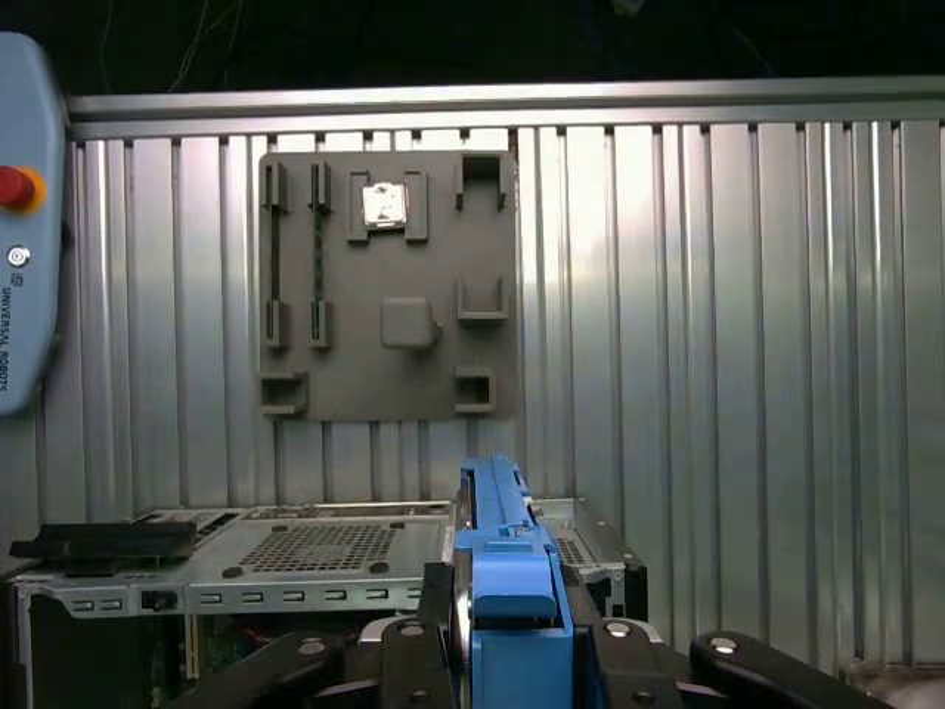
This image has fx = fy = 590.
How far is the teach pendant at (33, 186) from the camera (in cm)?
45.5
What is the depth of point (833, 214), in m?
0.48
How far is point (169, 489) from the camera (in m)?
0.48
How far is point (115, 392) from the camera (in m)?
0.48
